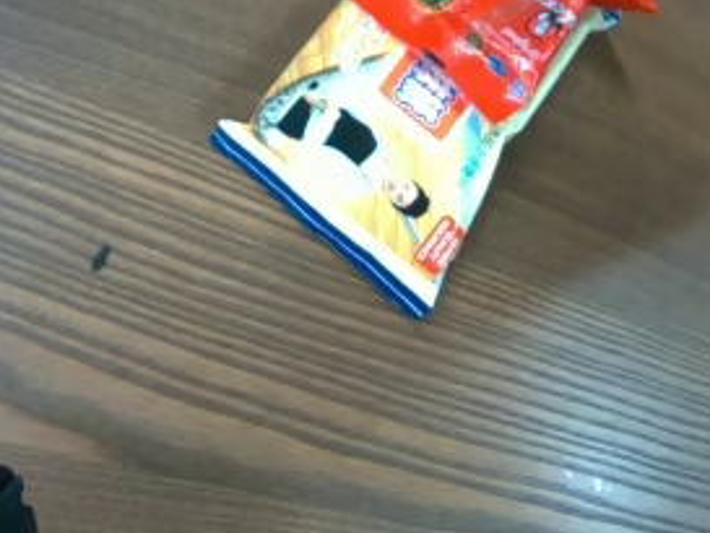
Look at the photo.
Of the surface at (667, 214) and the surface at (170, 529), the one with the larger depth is the surface at (667, 214).
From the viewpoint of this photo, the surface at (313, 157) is 40 cm away.
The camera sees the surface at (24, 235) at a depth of 39 cm.
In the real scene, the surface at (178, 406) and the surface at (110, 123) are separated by 13 cm, point to point.
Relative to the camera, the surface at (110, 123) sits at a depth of 40 cm.
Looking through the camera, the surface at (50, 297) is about 39 cm away.
